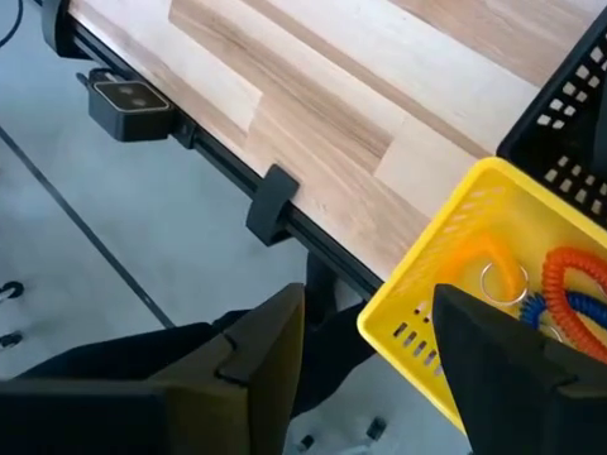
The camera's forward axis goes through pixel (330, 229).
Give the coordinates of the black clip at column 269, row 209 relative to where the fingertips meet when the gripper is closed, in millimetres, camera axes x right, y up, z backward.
(-55, 34, -190)

